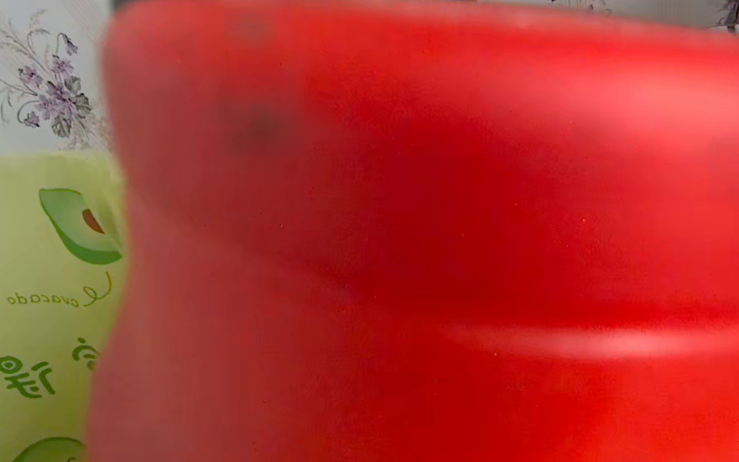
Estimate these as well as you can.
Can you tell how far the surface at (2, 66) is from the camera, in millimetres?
~629 mm
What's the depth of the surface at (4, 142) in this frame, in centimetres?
~63.2 cm
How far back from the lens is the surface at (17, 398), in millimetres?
~336 mm
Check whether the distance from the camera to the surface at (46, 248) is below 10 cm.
No
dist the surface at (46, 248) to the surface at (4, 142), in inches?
~16.1 in
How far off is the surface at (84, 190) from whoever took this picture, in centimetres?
~27.3 cm
